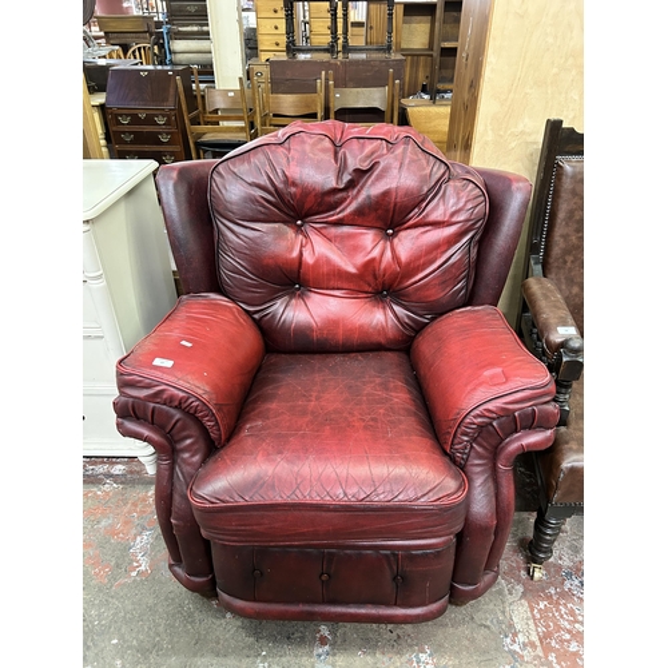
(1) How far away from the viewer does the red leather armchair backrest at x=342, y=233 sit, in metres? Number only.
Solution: 1.58
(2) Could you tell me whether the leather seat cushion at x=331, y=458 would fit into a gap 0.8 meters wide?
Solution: Yep
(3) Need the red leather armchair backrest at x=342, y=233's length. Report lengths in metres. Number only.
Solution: 0.81
